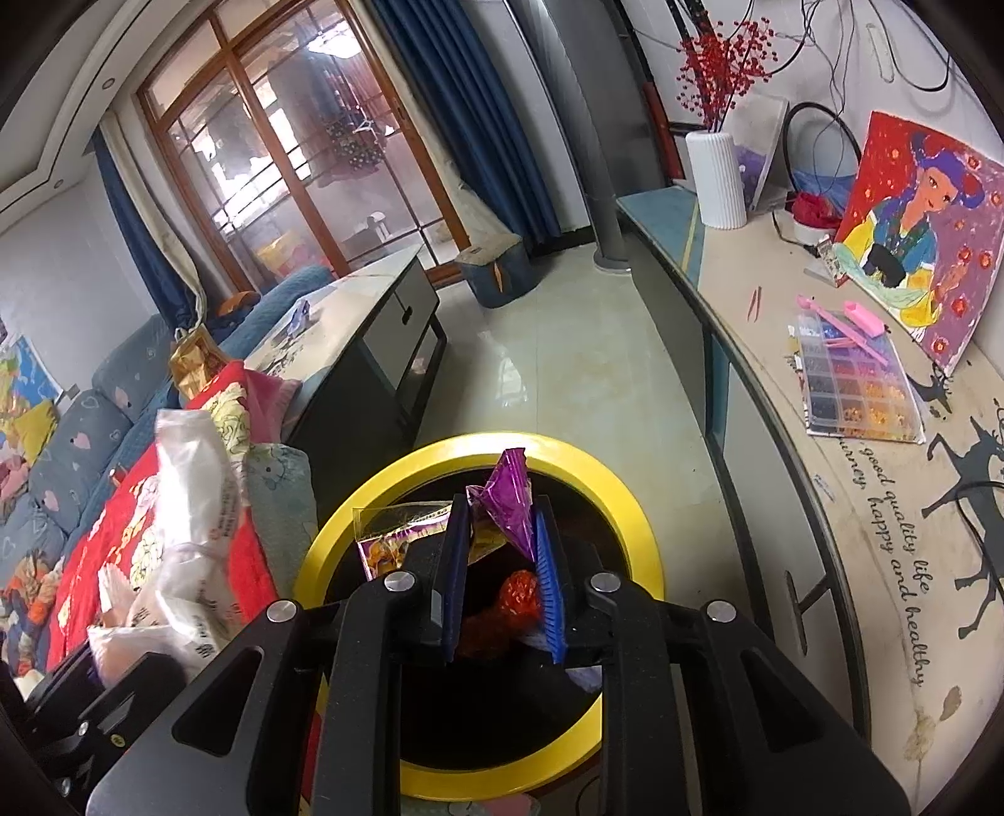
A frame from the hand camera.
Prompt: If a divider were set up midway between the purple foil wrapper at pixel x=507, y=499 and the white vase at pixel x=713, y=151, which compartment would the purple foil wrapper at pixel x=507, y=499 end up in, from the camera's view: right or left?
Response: Left

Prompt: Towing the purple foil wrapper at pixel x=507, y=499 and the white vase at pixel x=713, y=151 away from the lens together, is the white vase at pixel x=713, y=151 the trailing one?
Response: No

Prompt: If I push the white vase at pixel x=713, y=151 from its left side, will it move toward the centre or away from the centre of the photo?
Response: Away from the centre

